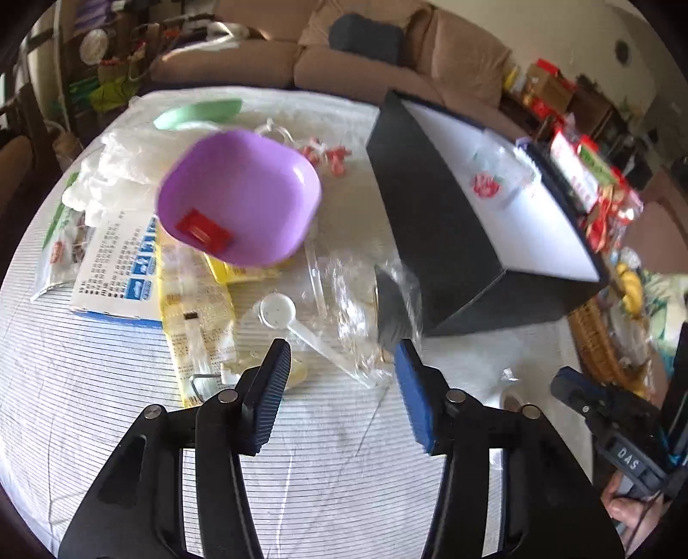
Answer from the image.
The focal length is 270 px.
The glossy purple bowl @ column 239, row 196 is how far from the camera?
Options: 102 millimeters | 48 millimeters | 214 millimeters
214 millimeters
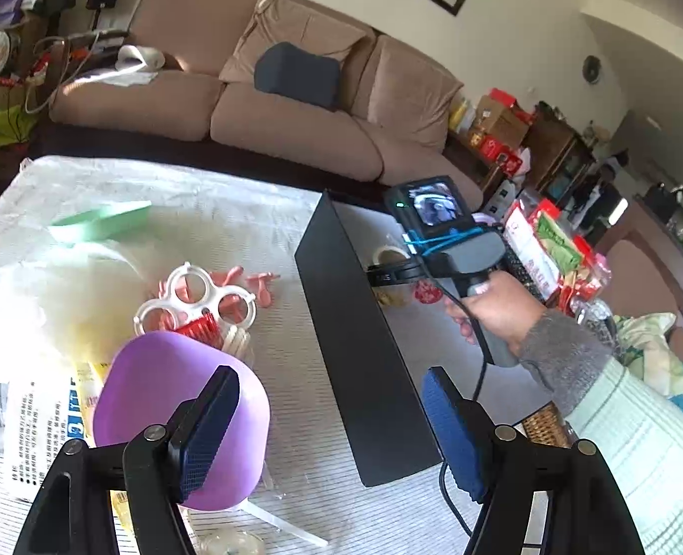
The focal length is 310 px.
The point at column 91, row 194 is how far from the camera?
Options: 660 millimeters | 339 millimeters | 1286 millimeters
339 millimeters
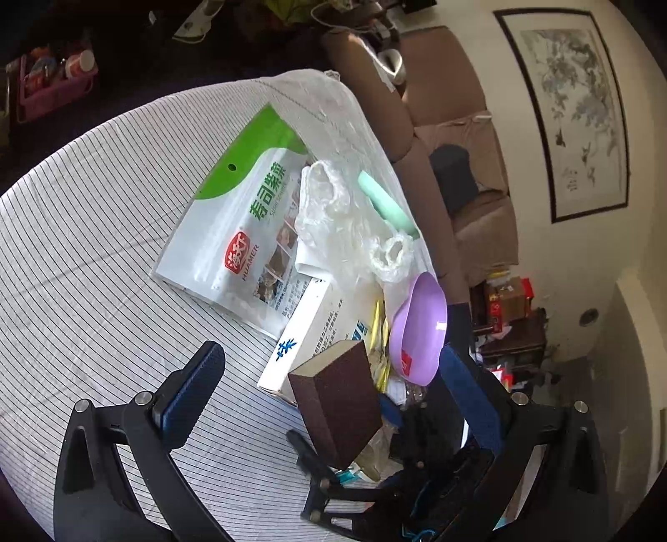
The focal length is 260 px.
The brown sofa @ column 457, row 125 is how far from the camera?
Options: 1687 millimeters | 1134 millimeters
1134 millimeters
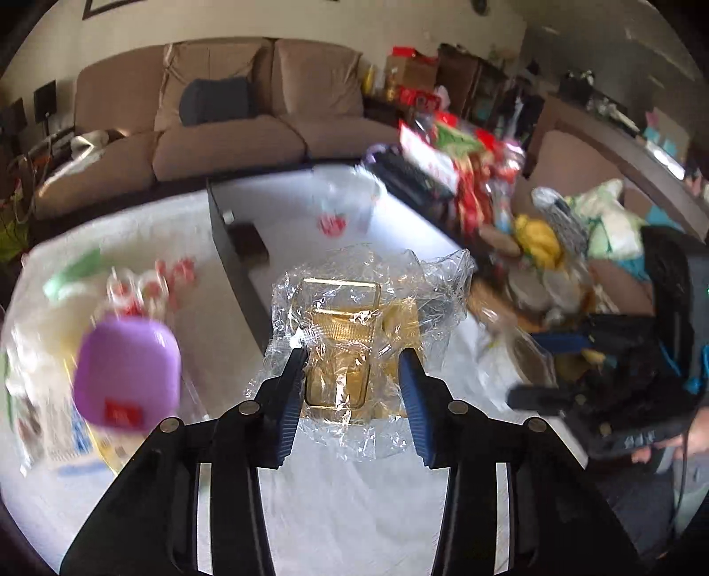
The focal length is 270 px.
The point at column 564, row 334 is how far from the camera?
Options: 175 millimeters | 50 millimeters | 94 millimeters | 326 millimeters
175 millimeters
